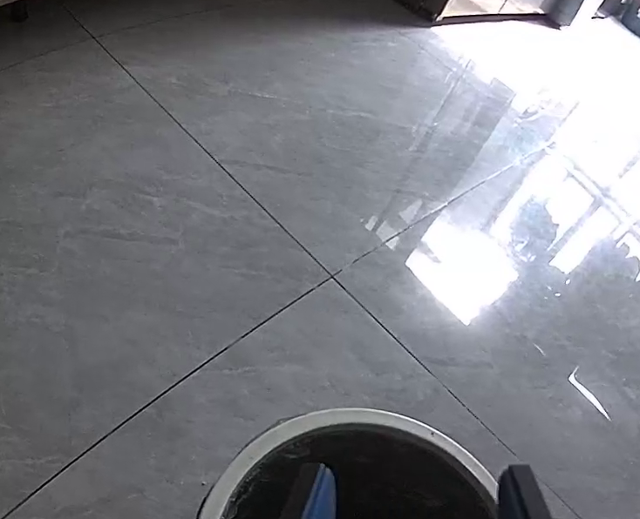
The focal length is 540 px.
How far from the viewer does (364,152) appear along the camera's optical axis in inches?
40.55

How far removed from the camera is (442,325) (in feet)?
2.663

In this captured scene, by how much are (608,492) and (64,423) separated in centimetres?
78.5

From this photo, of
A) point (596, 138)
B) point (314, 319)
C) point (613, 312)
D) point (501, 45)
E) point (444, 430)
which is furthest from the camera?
point (501, 45)

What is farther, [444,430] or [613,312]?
[613,312]

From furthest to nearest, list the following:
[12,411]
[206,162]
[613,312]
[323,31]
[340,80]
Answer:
[323,31] > [340,80] > [613,312] > [206,162] > [12,411]

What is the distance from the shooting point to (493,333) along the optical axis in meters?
0.829

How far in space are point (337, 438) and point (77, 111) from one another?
0.805m

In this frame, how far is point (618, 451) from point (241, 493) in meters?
0.699

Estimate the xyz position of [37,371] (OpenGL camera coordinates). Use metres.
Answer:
(-0.357, -0.123, -0.592)

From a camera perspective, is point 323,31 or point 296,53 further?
point 323,31

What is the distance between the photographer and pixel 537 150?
1270 millimetres

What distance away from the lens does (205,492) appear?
0.559 meters

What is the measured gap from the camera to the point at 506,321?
0.857 metres

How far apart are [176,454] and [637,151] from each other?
5.425 feet

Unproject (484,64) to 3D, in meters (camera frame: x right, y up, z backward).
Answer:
(0.471, 0.605, -1.500)

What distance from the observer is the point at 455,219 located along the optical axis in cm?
98.3

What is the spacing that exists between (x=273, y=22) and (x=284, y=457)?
3.924 feet

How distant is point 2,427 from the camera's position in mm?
535

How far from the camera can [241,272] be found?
77.1 centimetres

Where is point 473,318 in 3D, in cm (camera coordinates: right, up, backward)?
(24.9, -9.4, -84.0)

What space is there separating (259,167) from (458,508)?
67.7 centimetres
